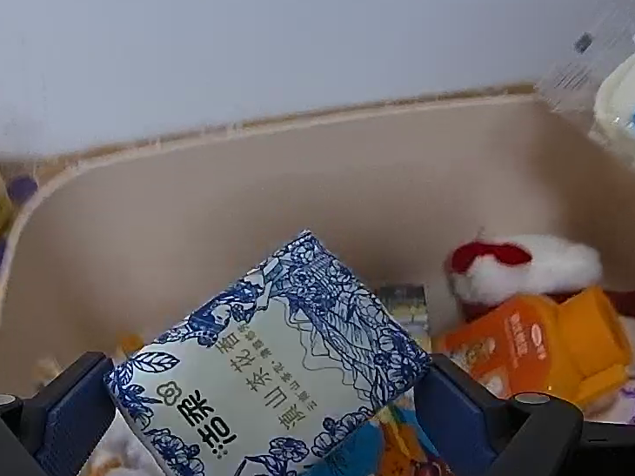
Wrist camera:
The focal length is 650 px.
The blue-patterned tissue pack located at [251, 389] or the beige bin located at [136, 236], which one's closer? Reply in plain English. Of the beige bin located at [136, 236] and the blue-patterned tissue pack located at [251, 389], nearest the camera position is the blue-patterned tissue pack.
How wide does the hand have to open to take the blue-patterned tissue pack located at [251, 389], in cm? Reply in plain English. The physical width of the blue-patterned tissue pack located at [251, 389] comes out to 4.0 centimetres.
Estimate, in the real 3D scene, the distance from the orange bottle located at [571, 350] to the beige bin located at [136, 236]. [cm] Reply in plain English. The orange bottle located at [571, 350] and the beige bin located at [136, 236] are 17.3 centimetres apart.
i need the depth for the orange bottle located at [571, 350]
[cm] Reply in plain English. Measured from the camera, the orange bottle located at [571, 350] is 22.3 centimetres away.
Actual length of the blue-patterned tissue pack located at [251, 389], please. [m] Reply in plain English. Tip to tip, the blue-patterned tissue pack located at [251, 389] measures about 0.056 metres.
